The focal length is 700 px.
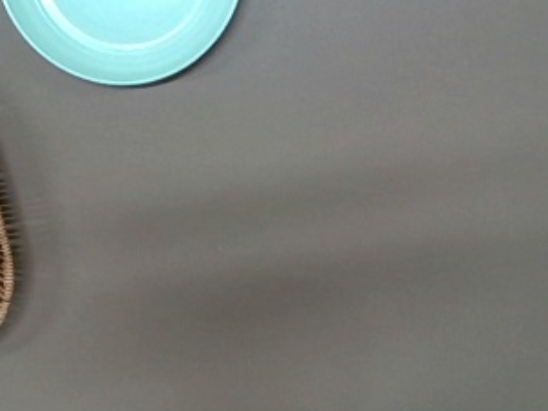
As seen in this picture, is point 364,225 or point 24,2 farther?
point 364,225

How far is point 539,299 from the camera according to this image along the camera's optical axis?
627 mm

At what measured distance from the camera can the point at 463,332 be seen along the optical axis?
0.635 meters

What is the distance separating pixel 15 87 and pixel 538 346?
0.507m

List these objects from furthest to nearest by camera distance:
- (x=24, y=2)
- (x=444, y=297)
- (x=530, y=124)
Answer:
(x=444, y=297), (x=530, y=124), (x=24, y=2)

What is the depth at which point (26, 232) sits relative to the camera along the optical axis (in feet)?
2.003

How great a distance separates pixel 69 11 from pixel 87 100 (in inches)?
2.92

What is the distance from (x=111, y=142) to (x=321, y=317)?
0.240 meters

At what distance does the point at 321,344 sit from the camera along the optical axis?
639mm

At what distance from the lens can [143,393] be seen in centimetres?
65.3

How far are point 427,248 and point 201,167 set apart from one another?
0.207m

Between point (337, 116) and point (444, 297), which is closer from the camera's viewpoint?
point (337, 116)

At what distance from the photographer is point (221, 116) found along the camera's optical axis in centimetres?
58.3

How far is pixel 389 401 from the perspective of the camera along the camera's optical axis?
654 mm

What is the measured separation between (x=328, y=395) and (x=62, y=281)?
26.2 cm

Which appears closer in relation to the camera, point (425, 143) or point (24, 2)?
point (24, 2)

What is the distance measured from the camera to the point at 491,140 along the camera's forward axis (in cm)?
58.9

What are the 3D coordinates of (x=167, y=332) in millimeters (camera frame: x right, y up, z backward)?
(-97, -114, -636)

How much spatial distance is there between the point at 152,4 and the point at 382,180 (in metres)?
0.240

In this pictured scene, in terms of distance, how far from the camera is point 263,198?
602 millimetres

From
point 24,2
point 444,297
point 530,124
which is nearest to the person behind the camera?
point 24,2

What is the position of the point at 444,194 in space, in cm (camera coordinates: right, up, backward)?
(14.3, 1.0, -60.1)

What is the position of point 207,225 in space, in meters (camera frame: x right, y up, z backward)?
(-0.059, -0.017, -0.609)
